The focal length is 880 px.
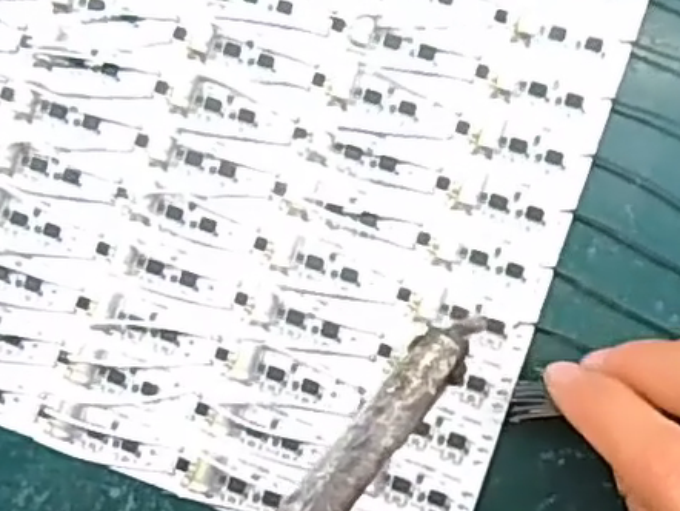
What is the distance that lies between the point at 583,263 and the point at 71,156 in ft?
0.53

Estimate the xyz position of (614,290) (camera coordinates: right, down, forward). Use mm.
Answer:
(82, 10, 275)

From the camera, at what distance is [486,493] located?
0.27 m

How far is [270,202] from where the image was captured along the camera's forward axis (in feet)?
0.89

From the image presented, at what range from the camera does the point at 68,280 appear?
0.27 m

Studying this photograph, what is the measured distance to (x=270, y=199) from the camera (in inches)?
10.72

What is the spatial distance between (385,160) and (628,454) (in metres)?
0.11

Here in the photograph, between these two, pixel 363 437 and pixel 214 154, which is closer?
pixel 363 437

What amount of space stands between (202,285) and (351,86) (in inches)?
3.02

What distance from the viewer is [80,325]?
0.891 feet

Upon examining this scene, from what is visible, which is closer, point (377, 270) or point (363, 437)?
point (363, 437)

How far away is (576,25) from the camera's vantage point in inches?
10.65

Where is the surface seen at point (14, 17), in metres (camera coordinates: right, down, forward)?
(-0.104, -0.076, 0.271)

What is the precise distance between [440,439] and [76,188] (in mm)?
136

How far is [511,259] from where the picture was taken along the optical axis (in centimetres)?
27.3

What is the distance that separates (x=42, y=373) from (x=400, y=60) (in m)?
0.15

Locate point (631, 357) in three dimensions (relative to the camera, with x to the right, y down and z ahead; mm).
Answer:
(74, 26, 237)

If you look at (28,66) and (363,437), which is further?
(28,66)

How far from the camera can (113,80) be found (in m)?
0.27

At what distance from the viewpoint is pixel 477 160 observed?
0.891ft

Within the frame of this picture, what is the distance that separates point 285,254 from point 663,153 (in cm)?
11.8
